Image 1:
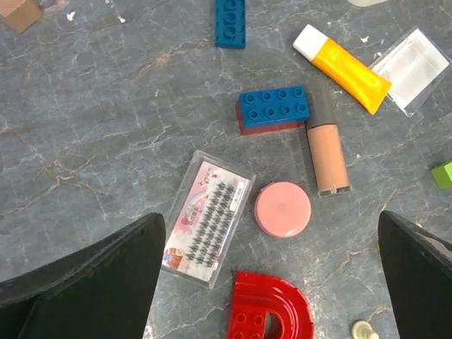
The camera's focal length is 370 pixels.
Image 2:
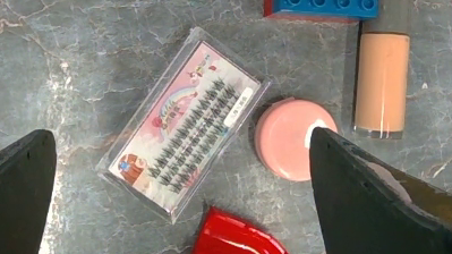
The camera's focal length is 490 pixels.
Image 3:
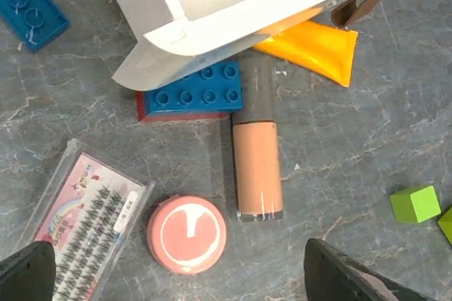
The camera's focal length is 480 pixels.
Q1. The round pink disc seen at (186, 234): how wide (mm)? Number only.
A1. 57

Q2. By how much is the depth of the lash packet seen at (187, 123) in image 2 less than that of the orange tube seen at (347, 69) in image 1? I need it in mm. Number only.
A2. 65

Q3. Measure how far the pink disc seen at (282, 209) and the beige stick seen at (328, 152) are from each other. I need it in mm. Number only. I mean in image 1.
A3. 72

